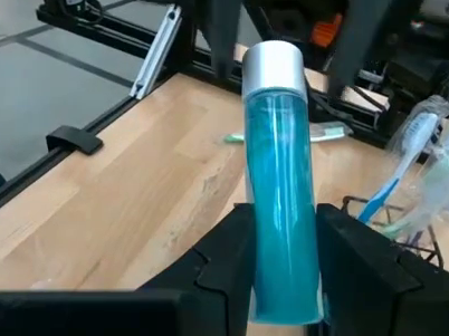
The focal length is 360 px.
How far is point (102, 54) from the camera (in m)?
2.207
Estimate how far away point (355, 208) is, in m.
0.438
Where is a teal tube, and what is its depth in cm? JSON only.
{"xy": [287, 293], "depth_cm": 9.4}
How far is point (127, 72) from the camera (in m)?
2.108
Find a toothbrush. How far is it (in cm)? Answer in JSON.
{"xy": [421, 126], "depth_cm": 26.4}
